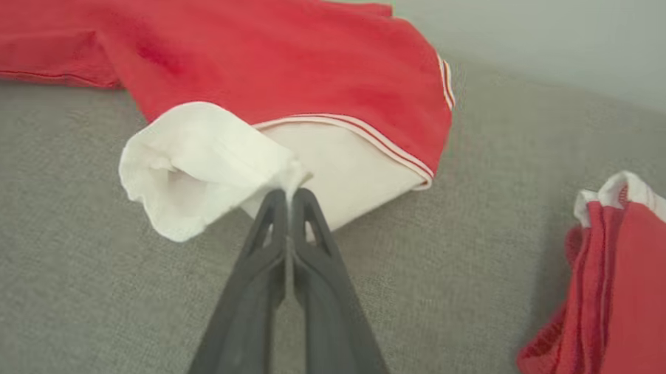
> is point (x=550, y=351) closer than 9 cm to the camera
No.
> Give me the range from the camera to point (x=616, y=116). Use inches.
11.9 in.
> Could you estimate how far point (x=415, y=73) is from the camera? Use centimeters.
25.0 cm.
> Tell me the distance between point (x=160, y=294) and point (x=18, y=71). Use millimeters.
198 mm.
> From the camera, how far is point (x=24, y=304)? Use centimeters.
16.7 cm.
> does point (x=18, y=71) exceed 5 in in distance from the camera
Yes.
